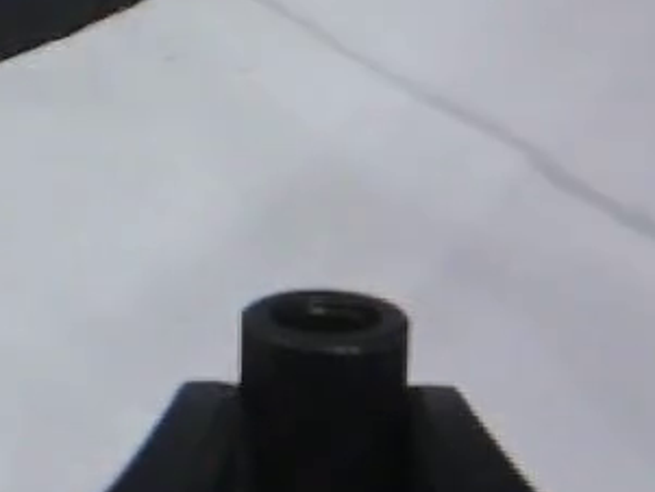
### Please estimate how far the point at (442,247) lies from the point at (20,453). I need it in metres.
Just about 0.297 metres.

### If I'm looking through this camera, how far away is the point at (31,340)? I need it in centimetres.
That's 50.8 centimetres.

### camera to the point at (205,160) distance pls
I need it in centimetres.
That's 65.5 centimetres.

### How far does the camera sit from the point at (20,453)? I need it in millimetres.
Roughly 460 millimetres.

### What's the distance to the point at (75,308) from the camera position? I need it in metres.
0.532 metres, roughly.

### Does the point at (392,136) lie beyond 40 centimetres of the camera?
Yes

